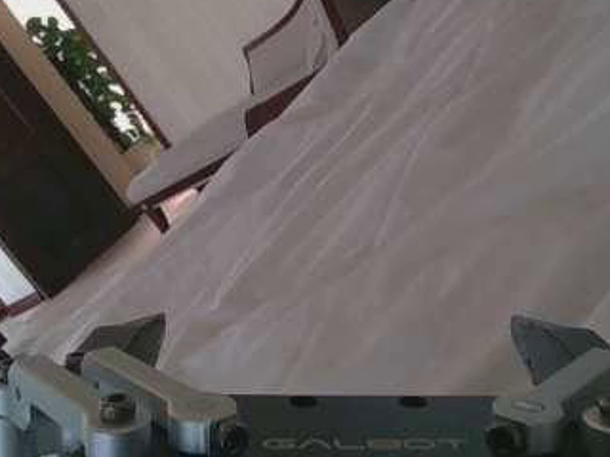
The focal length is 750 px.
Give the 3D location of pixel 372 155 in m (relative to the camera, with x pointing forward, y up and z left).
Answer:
(0.706, 0.070, -0.064)

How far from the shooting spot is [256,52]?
397.4cm

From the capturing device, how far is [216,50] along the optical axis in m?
4.209

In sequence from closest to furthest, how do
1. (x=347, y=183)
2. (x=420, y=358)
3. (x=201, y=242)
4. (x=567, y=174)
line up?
(x=420, y=358) → (x=567, y=174) → (x=347, y=183) → (x=201, y=242)

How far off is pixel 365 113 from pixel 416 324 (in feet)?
1.703

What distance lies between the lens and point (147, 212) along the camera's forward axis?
13.358 feet

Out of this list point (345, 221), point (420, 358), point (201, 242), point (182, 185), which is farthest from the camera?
point (182, 185)

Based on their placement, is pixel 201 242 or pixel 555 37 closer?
pixel 555 37

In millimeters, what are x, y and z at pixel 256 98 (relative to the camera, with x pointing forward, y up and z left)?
(3838, 680, 252)

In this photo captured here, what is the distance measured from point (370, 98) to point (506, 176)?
51.2 centimetres

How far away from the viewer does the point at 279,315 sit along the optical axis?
50.9cm

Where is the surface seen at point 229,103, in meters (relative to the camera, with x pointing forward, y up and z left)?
(4.376, 0.741, 0.445)

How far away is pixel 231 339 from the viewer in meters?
0.515

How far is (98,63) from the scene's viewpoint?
482.7cm

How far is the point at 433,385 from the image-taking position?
361 mm

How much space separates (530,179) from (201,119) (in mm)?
4191

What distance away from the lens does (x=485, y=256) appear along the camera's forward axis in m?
0.419

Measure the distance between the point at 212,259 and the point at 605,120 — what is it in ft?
1.401

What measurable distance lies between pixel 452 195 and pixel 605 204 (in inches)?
5.23

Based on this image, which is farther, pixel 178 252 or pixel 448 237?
pixel 178 252

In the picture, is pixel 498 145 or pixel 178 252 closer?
pixel 498 145

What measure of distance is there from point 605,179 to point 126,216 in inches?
199.42

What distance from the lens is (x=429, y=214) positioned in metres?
0.512
